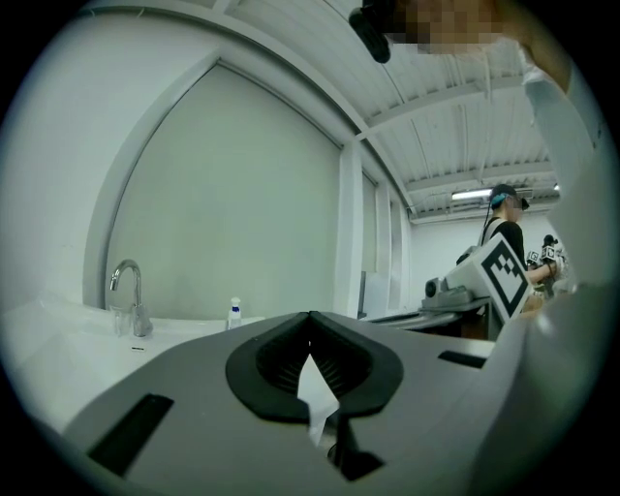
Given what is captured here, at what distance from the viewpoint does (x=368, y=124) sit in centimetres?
126.8

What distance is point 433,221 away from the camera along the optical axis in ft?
9.069

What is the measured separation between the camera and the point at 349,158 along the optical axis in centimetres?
137.5

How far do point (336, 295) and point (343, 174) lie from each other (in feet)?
3.854

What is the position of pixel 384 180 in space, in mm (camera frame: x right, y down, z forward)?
(1133, -986, 1976)

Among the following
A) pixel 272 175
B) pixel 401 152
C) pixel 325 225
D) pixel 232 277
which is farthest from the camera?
pixel 401 152

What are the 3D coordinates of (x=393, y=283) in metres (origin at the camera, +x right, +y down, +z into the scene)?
(1.444, 0.644, 2.265)

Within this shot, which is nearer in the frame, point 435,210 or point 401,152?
point 401,152

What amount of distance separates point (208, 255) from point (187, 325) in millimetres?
322

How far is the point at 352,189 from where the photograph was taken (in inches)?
51.21

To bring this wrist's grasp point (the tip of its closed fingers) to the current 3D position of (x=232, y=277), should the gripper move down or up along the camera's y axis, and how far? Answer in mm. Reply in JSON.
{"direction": "down", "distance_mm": 106}

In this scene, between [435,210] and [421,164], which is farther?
[435,210]

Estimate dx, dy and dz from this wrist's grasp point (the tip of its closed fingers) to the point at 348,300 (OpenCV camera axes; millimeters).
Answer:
(311, 398, 1026)

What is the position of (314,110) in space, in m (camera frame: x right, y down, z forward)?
(0.049, -1.260, 1.085)

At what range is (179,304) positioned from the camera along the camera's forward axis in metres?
0.491

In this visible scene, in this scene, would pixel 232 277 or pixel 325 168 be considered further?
pixel 325 168

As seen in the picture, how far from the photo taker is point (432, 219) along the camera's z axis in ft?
8.953

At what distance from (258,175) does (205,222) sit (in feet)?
1.342

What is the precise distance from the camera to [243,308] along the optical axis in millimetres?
697

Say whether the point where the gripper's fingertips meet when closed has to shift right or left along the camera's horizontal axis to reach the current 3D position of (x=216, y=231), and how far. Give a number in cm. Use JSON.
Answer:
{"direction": "left", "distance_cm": 45.2}

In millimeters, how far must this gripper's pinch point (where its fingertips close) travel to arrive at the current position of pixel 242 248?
711

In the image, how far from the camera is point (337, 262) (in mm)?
1266

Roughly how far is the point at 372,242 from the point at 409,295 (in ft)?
6.932

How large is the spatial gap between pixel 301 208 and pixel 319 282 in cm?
56.9

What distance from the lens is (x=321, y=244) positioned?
1149 millimetres

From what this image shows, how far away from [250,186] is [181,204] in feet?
1.225

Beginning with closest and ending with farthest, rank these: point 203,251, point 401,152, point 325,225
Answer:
point 203,251 < point 325,225 < point 401,152
